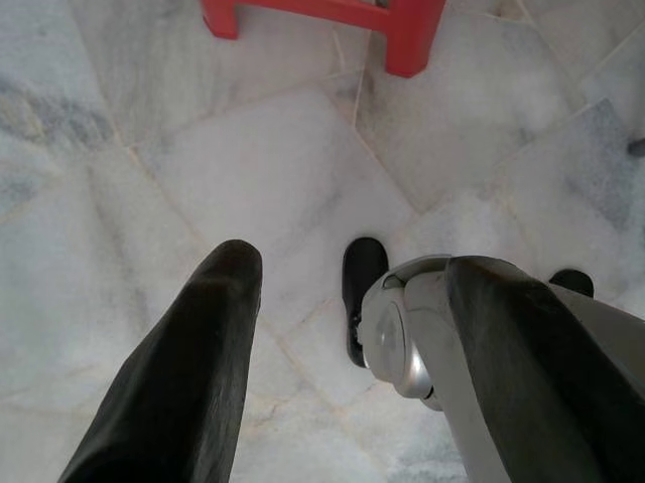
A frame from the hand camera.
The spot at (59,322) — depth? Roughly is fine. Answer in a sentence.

The spot at (59,322) sits about 26 in away.

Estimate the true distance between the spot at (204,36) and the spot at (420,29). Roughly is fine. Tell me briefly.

About 13 in, straight-line.

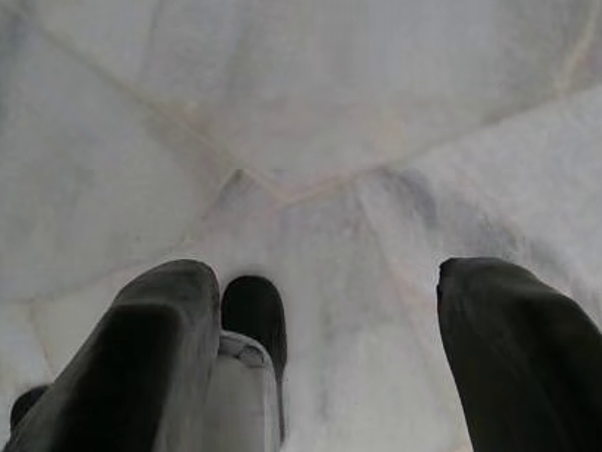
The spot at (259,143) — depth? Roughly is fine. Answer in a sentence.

The spot at (259,143) sits about 26 in away.

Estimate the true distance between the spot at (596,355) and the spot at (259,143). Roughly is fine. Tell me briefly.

About 24 in, straight-line.

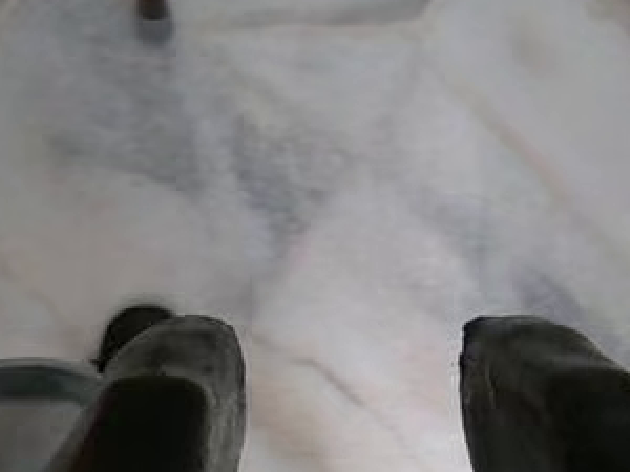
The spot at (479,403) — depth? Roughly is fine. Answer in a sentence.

The spot at (479,403) sits about 4 in away.

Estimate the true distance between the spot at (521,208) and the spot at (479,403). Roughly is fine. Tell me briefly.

About 23 in, straight-line.

